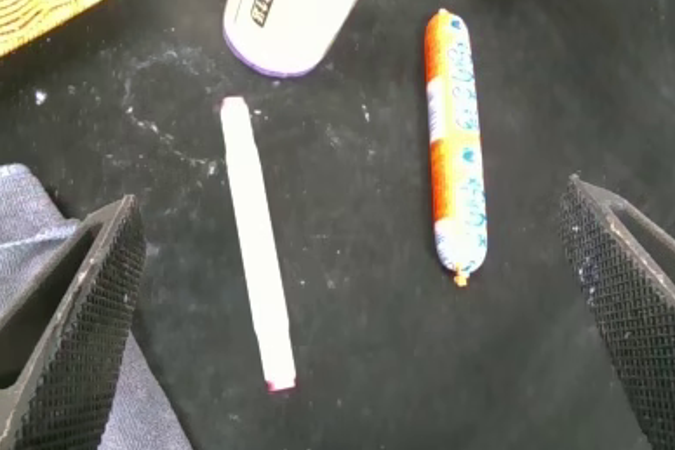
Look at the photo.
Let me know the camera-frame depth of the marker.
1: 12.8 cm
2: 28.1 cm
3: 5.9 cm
2
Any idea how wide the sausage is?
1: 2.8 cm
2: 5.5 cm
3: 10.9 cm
1
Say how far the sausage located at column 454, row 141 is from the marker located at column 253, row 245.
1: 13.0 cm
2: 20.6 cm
1
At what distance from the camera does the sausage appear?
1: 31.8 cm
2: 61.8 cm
1
